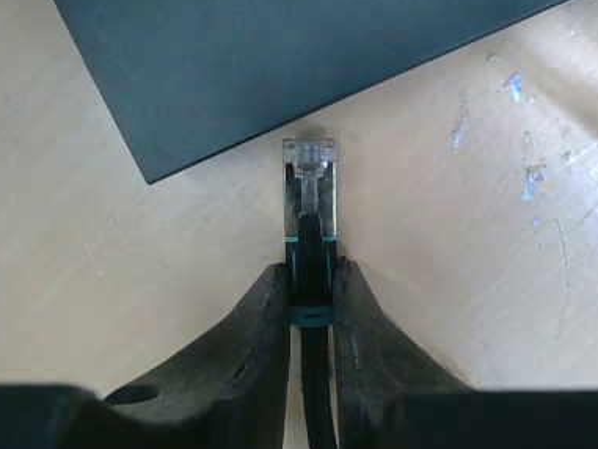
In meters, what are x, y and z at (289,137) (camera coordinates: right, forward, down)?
(-0.002, 0.141, -0.020)

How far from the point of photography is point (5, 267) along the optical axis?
6.21 inches

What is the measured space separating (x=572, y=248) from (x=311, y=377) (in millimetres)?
68

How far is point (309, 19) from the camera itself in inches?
4.26

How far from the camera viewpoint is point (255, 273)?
0.151 meters

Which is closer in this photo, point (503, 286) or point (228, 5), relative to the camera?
point (228, 5)

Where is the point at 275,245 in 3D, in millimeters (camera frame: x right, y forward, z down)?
(-5, 149, 5)

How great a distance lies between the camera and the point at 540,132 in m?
0.135

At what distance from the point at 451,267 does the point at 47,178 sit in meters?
0.098

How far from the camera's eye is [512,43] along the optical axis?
0.427ft

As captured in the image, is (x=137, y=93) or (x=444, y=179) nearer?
(x=137, y=93)

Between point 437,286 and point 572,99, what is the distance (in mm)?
52

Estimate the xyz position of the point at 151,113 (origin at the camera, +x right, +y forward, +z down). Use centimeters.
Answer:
(-2.8, 11.8, -2.1)

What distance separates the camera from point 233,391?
77 mm

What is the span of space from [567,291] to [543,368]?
0.068ft

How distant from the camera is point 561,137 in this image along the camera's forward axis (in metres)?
0.134

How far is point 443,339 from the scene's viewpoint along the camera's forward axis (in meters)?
0.151

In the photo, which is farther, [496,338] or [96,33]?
[496,338]

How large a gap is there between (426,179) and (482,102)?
0.070 ft

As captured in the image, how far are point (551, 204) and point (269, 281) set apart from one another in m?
0.067

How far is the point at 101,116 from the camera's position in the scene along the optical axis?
144 millimetres
